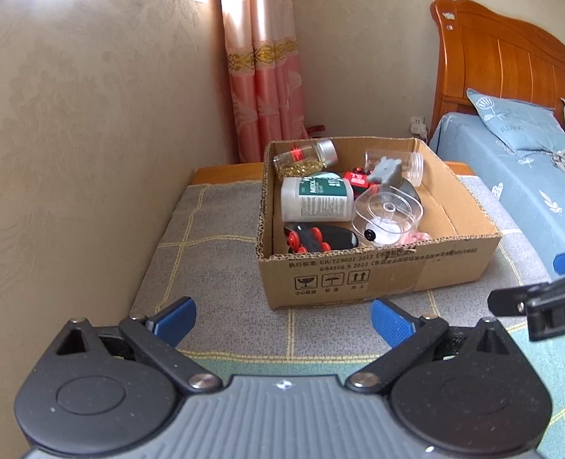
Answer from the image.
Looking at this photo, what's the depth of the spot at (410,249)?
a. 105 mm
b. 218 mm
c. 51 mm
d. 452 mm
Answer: b
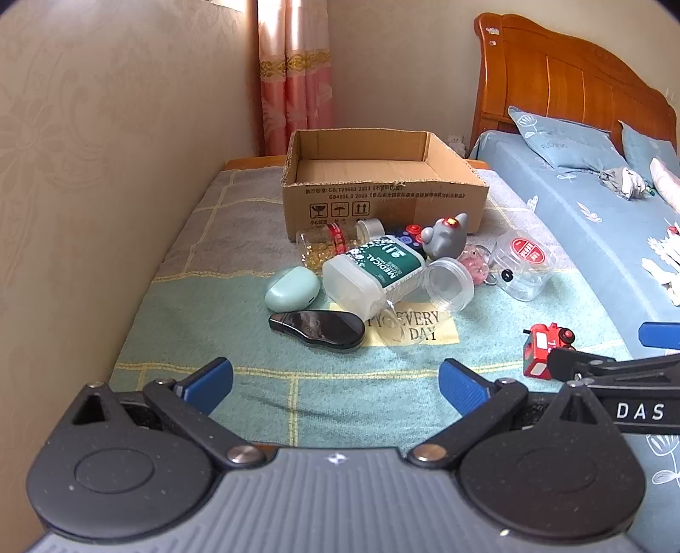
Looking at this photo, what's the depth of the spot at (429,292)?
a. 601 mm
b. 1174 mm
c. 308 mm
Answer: c
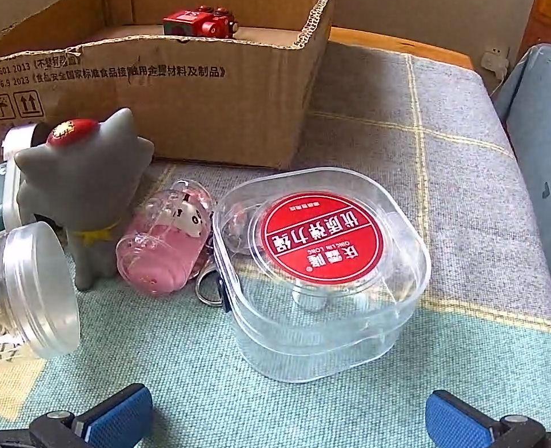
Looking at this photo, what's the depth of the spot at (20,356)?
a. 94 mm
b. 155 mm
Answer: b
